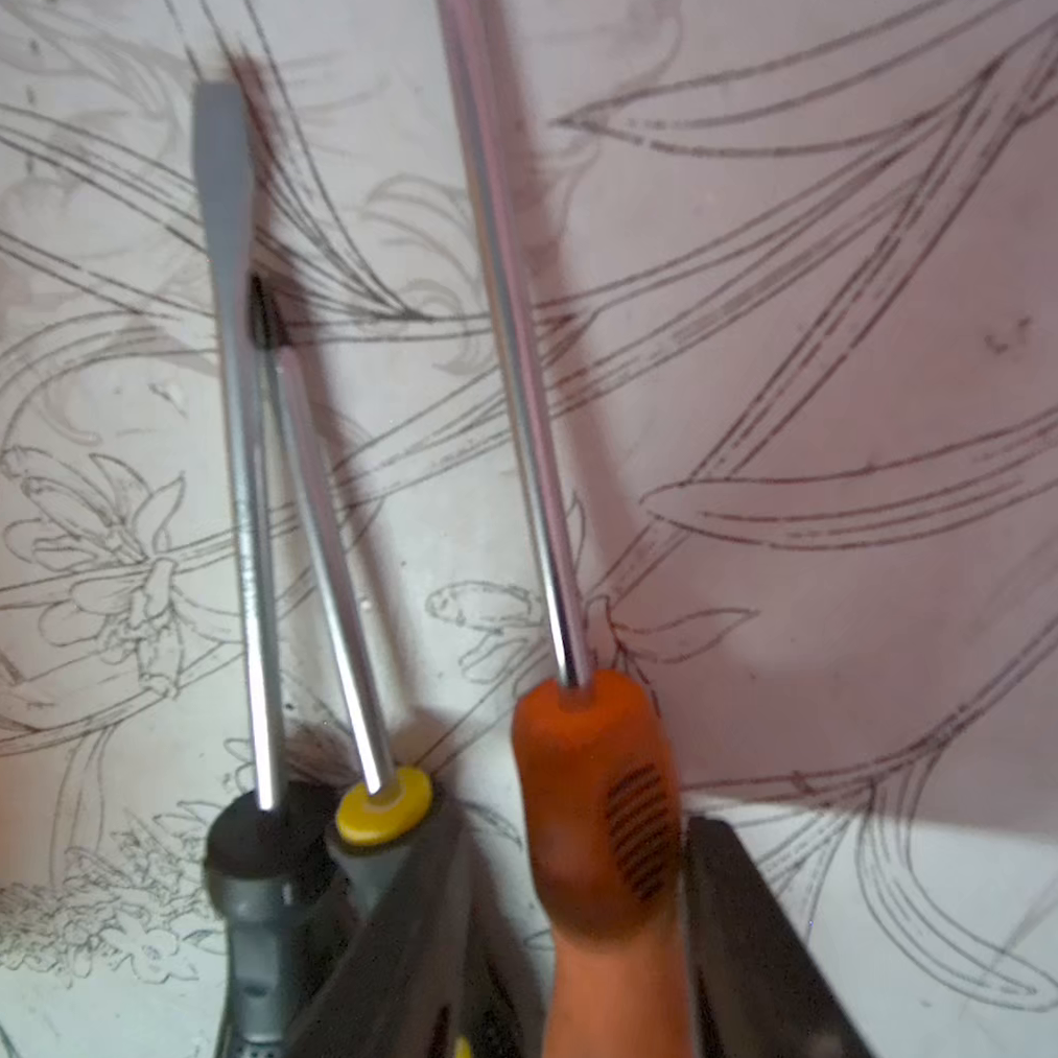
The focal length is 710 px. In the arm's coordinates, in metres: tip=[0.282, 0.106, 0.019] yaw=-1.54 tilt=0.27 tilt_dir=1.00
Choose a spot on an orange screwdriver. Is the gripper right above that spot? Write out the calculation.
Orange screwdriver: at (601, 793)
Where the gripper would land: (578, 868)
Gap right in the picture: about 0.002 m
Gap up in the picture: about 0.014 m
Picture right, in the arm's axes = (cos(yaw), sin(yaw)) = (cos(-1.54), sin(-1.54)) = (0.031, -1.000)
Picture up, in the arm's axes = (-sin(yaw), cos(yaw)) = (1.000, 0.031)
Move = gap right * picture right + gap up * picture up = 0.002 * (0.031, -1.000) + 0.014 * (1.000, 0.031) = (0.014, -0.002) m
Target = tip + move = (0.282, 0.106) + (0.014, -0.002) = (0.296, 0.104) m
Distance to move = sqrt(0.014^2 + (-0.002)^2) = 0.014 m
Lined up (within 0.02 m)? 0.014 < 0.02, so yes
